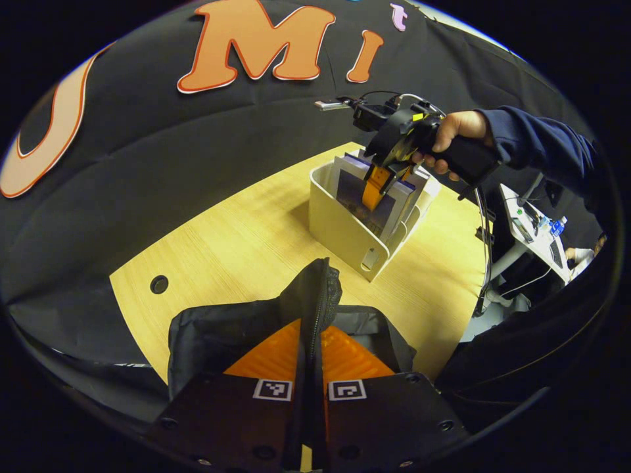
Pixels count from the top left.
What is the depth value of pixel (423,140) (centimeters)? 22.7 centimeters
Does pixel (125,224) appear closer to the camera than pixel (233,346) in this picture? no
Let me know how far beyond pixel (349,347) the white plastic bookshelf bin at pixel (345,230) sits along the viewing direction. In centimeters, please. 34.8 centimeters
am i right that pixel (206,359) is further from camera than pixel (376,228) no
What's the distance from my viewpoint to pixel (447,309) (centimeters)? 45.5 centimeters
